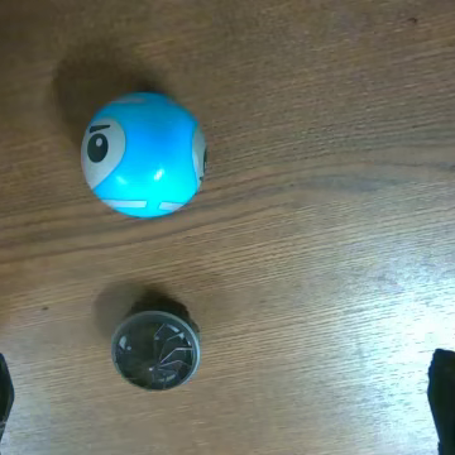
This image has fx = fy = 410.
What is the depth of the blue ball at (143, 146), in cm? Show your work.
Real size ≈ 5.6 cm
Opposite edges: (143, 92), (143, 216)
Apparent size = 216 − 92 = 124 px
Depth = focal length × real size ÷ apparent size = 410 × 5.6 ÷ 124 = 18.5 cm
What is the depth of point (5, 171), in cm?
23.7
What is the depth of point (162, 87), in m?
0.225
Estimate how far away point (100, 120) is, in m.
0.182
